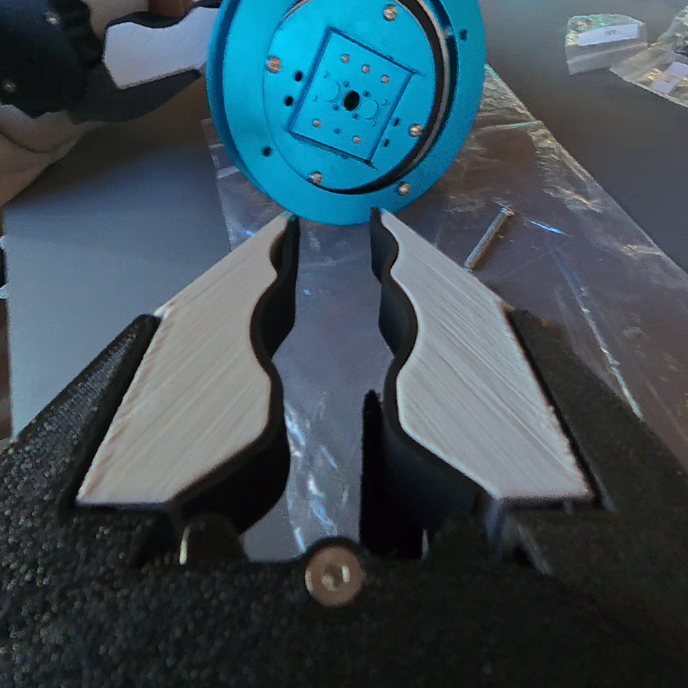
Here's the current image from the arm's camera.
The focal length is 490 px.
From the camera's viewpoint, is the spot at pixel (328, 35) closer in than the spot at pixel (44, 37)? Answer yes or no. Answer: Yes.
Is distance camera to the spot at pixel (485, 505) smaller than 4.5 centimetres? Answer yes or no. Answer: No.
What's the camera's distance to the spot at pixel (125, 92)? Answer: 20.1 centimetres.
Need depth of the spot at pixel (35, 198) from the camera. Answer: 28.6 centimetres.
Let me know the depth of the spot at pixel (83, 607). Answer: 5.4 centimetres.
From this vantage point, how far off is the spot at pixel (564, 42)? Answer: 27.4 centimetres.
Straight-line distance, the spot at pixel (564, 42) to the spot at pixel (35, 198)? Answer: 33.9 centimetres.
